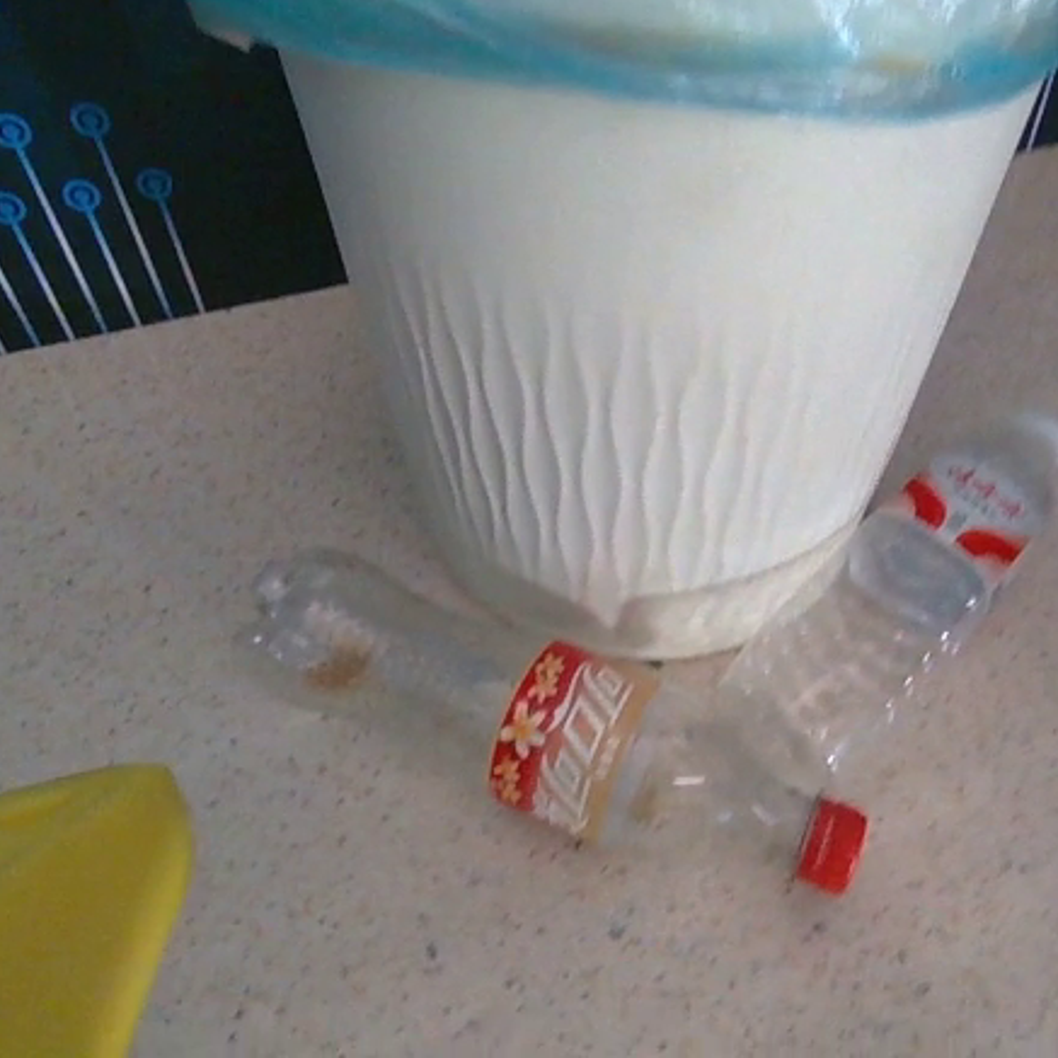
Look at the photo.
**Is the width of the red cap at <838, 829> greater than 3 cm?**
No.

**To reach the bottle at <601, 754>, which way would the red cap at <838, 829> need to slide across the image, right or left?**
Left.

